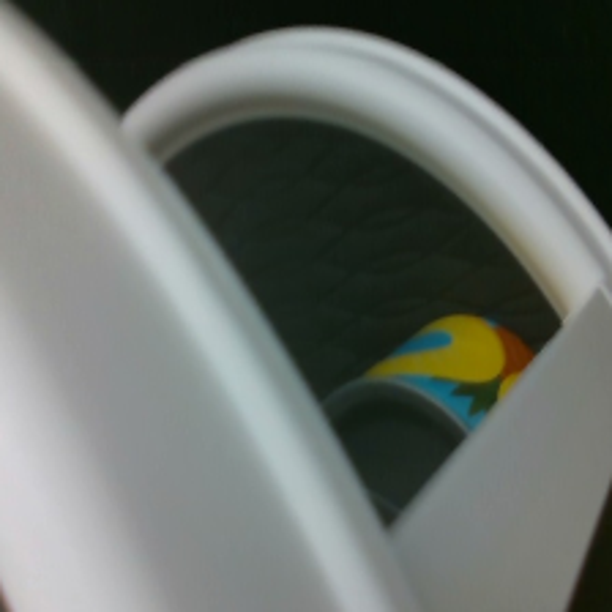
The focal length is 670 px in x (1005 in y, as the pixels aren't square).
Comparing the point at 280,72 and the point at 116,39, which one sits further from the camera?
the point at 116,39

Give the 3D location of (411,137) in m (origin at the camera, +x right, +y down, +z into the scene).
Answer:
(0.028, -0.033, 0.195)

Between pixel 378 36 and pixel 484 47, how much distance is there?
0.038 m

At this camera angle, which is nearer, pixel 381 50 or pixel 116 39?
pixel 381 50

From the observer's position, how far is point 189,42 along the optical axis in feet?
0.895

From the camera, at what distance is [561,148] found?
20.6 cm

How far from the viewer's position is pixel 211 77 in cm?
22.5

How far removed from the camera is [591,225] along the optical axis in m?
0.183

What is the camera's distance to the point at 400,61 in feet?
0.677

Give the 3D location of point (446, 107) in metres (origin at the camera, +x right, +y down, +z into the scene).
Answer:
(0.038, -0.038, 0.193)

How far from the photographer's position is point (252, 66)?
0.217 meters

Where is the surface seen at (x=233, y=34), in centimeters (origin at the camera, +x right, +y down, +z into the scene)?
(-3.2, -7.1, 26.2)

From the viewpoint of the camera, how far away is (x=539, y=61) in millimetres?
207

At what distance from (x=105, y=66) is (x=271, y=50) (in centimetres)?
11.7

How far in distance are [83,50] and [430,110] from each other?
0.182m

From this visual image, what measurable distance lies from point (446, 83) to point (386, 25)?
3.8 centimetres

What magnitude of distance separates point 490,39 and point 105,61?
0.172 meters

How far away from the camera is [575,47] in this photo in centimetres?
20.1

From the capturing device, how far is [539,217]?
0.184 m
